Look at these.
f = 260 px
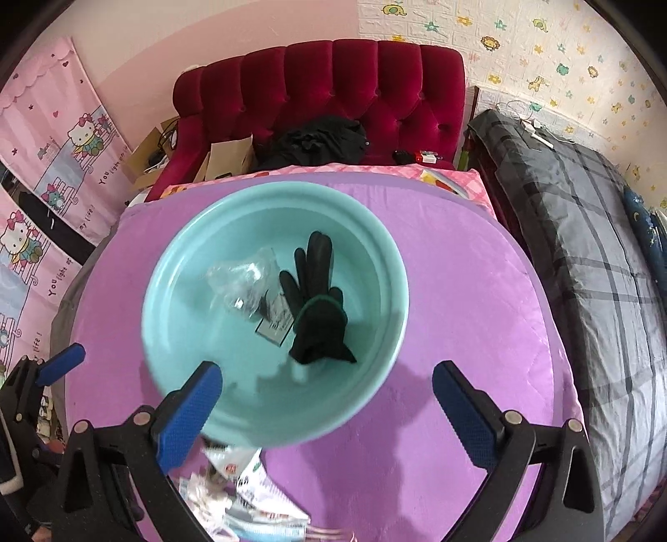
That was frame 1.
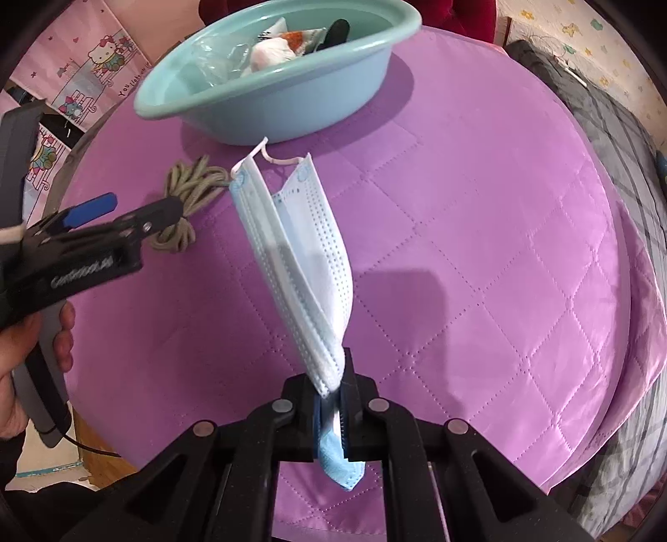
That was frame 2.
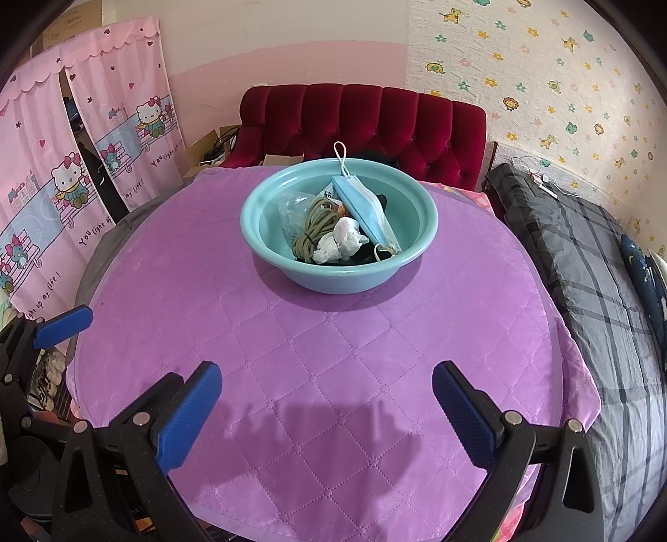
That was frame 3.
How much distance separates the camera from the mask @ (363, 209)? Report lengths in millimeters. About 331 millimeters.
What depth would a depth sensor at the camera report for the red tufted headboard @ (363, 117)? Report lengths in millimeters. About 971 millimeters.
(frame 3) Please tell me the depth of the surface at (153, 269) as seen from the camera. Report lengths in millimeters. About 387 millimeters.
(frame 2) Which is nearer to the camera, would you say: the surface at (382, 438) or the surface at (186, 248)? The surface at (382, 438).
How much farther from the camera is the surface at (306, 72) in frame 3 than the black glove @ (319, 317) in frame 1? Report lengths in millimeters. 686 millimeters.
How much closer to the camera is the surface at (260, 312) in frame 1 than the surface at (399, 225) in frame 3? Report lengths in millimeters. 80 millimeters.
